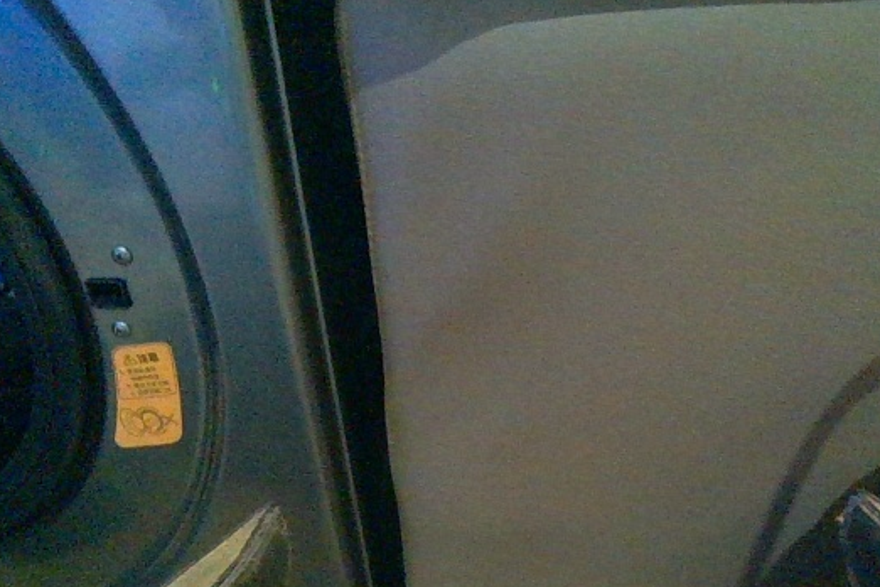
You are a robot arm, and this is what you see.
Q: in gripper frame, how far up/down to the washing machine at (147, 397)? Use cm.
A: Move the gripper 11.1 cm down.
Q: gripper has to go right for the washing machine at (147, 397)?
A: No.
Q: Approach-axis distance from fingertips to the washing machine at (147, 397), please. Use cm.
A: 20.2 cm or so.
